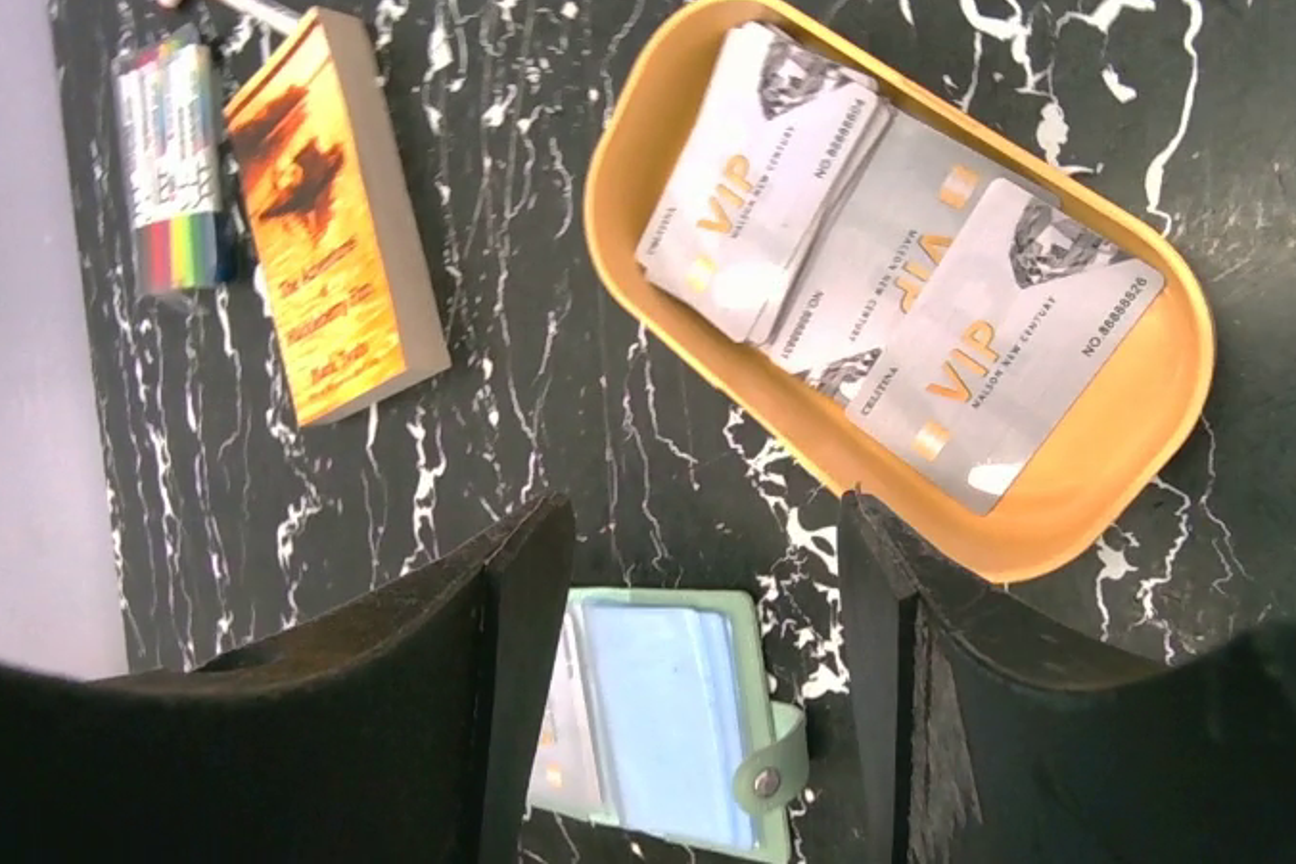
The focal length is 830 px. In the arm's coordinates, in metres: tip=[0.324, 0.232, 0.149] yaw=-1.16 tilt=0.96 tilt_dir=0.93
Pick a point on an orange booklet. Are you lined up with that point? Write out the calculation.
Orange booklet: at (309, 127)
Where the gripper would land if lowered vertically: (947, 442)
Offset right in the picture ≈ -0.308 m
Offset up in the picture ≈ 0.133 m
Picture right, in the arm's axes = (cos(yaw), sin(yaw)) = (cos(-1.16), sin(-1.16)) = (0.399, -0.917)
Picture up, in the arm's axes = (-sin(yaw), cos(yaw)) = (0.917, 0.399)
Move = offset right · picture right + offset up · picture up = -0.308 · (0.399, -0.917) + 0.133 · (0.917, 0.399) = (-0.001, 0.336) m
Goal = tip + move = (0.324, 0.232) + (-0.001, 0.336) = (0.323, 0.568) m
Distance to move = √((-0.001)² + 0.336²) = 0.336 m
Lined up (within 0.02 m)? 0.336 ≥ 0.02, so no
